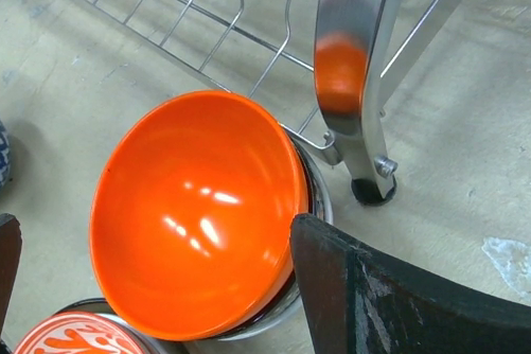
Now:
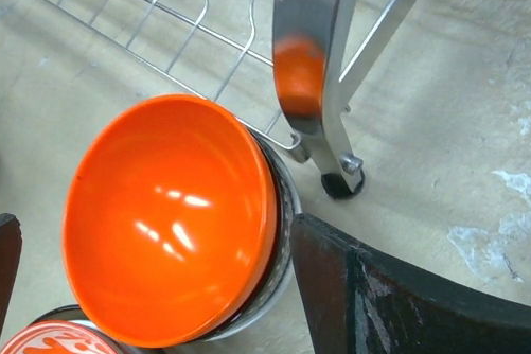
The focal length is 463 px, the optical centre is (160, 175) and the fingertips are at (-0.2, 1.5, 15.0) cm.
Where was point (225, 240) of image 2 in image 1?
[253, 238]
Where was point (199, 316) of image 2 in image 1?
[223, 313]
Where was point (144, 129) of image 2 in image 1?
[177, 124]
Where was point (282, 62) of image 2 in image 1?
[323, 58]
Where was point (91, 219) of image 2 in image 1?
[119, 213]
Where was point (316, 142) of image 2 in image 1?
[351, 143]
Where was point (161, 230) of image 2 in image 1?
[189, 226]
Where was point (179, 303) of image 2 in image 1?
[203, 299]
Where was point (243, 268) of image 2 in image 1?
[270, 268]
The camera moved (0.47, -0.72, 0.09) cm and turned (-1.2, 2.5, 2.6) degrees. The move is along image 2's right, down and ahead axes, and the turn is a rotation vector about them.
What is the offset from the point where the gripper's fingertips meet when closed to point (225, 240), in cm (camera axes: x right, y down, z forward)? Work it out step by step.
In image 1: (253, 238)
Lens distortion: small
Without the rotation = (253, 238) rotated by (1.2, -2.5, -2.6) degrees = (234, 224)
Parallax in y = 224 - 240 = -16 px
Pixels from centre = 224 - 175 = 49 px
Depth = (focal length * move down - pixels from centre * move ahead) / parallax = (463 * (-0.72) - 49 * 0.09) / (-16) = (-333.36 - 4.41) / (-16) = -337.77 / (-16) = 21.1 cm
Right of the camera = (x - centre x) * depth / focal length = (225 - 160) * 21.1 / 463 = 3.0 cm
Down from the camera = (y - centre y) * depth / focal length = (240 - 175) * 21.1 / 463 = 3.0 cm
Offset = (right, down, depth) - fingertips = (3.0, 3.0, 21.1) - (-0.2, 1.5, 15.0) = (3.2, 1.5, 6.1) cm
Would closing now pinch that exact spot? no
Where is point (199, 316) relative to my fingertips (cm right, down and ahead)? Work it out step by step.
In image 1: (223, 313)
Lens distortion: small
Without the rotation = (223, 313) rotated by (1.2, -2.5, -2.6) degrees = (208, 299)
Parallax in y = 299 - 316 = -17 px
Pixels from centre = 299 - 175 = 124 px
Depth = (focal length * move down - pixels from centre * move ahead) / parallax = (463 * (-0.72) - 124 * 0.09) / (-17) = (-333.36 - 11.16) / (-17) = -344.52 / (-17) = 20.3 cm
Right of the camera = (x - centre x) * depth / focal length = (199 - 160) * 20.3 / 463 = 1.7 cm
Down from the camera = (y - centre y) * depth / focal length = (316 - 175) * 20.3 / 463 = 6.2 cm
Offset = (right, down, depth) - fingertips = (1.7, 6.2, 20.3) - (-0.2, 1.5, 15.0) = (1.9, 4.7, 5.3) cm
Would closing now pinch that exact spot? no
